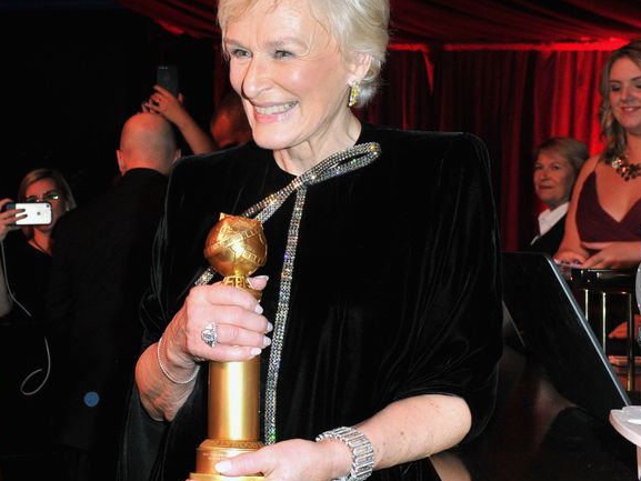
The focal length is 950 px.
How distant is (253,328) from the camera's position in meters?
0.97

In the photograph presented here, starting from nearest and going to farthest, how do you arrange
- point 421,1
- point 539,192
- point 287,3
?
1. point 287,3
2. point 539,192
3. point 421,1

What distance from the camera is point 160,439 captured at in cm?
137

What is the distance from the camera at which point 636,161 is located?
312 centimetres

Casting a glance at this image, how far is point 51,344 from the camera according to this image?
3950 mm

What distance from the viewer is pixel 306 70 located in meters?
1.19

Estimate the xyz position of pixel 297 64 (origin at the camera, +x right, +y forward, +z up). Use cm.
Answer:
(-3, 118, 22)

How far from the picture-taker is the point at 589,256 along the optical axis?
319 centimetres

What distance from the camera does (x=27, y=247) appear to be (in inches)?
182

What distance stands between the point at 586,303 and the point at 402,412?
1484 millimetres

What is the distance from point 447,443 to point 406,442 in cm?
7

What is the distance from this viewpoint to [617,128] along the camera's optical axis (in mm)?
3150

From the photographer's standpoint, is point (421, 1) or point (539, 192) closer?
point (539, 192)

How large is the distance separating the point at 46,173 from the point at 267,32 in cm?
396

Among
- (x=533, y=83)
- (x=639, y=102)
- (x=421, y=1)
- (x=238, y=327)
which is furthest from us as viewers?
(x=533, y=83)

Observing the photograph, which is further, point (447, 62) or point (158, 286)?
point (447, 62)

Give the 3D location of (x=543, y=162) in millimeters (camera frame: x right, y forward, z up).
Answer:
(1090, 4667, 380)

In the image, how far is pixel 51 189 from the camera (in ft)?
15.9

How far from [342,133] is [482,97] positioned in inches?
226

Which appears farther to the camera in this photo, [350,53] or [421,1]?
[421,1]

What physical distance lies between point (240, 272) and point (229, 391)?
0.13 m

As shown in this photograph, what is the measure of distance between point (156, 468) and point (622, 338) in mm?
1951

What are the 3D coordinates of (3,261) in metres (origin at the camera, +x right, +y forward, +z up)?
(-1.49, 4.44, -0.10)
